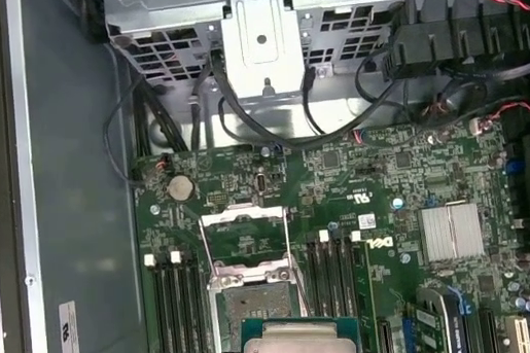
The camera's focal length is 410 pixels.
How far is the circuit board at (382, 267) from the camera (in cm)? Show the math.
Physical span: about 30.4 cm
Edge pixels: (142, 274), (527, 263)
Span in pixels = sqrt((527 - 142)^2 + (274 - 263)^2) = 385 px
Distance = focal length * physical span / span in pixels = 410 * 30.4 / 385 = 32.4 cm
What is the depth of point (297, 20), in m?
0.270
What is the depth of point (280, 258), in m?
0.326
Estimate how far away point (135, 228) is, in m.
0.329
